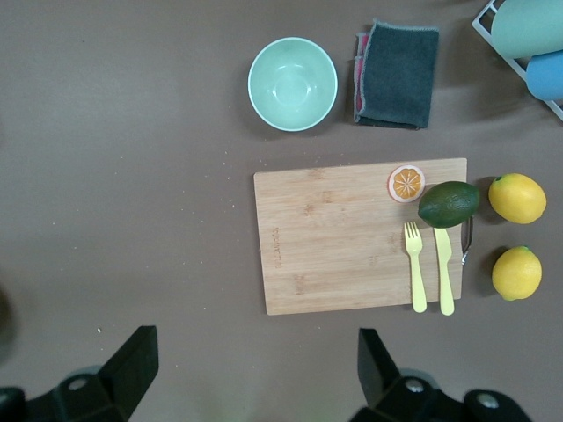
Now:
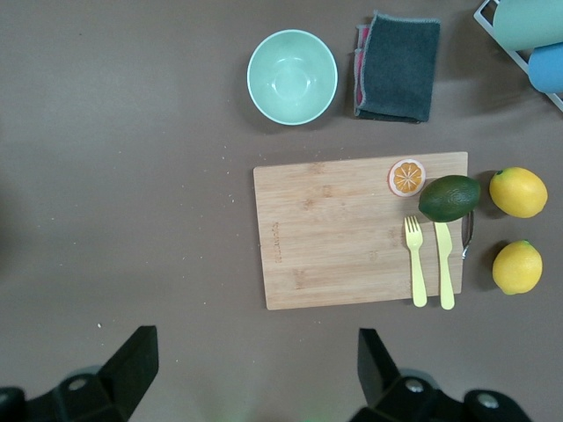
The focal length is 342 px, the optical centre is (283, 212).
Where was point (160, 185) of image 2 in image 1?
[161, 190]
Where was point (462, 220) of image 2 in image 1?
[461, 226]
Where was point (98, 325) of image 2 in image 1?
[98, 330]
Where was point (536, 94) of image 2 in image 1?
[534, 101]
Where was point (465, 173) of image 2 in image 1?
[465, 179]
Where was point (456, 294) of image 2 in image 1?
[455, 300]
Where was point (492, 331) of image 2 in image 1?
[492, 336]
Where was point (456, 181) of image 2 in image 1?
[455, 187]
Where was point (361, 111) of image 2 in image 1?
[361, 117]
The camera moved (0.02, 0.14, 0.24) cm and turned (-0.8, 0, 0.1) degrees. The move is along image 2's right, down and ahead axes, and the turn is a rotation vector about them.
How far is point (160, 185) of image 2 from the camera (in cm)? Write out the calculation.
In image 1: (161, 190)
Lens distortion: small
Without the rotation = (161, 190) rotated by (0.8, 0, -0.1) degrees = (161, 185)
Disparity in x = 161 - 160 = 1 px, too small to triangulate
Estimated depth ≈ 53.4 cm
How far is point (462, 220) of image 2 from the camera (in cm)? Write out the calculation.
In image 1: (461, 226)
Lens distortion: small
Without the rotation = (461, 226) rotated by (0.8, 0, -0.1) degrees = (461, 221)
Disparity in x = 461 - 462 = -1 px, too small to triangulate
Estimated depth ≈ 54.8 cm
